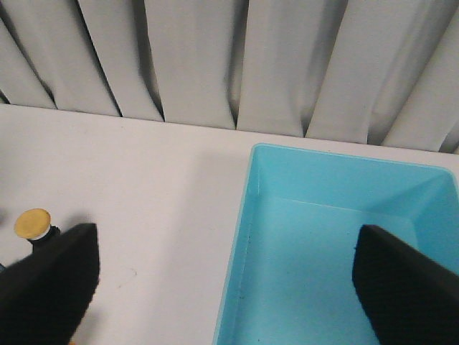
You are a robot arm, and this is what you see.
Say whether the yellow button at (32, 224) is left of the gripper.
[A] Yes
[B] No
[A]
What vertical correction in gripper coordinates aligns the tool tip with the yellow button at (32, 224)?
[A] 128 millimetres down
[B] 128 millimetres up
[A]
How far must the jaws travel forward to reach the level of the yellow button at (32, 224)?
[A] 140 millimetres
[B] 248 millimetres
[B]
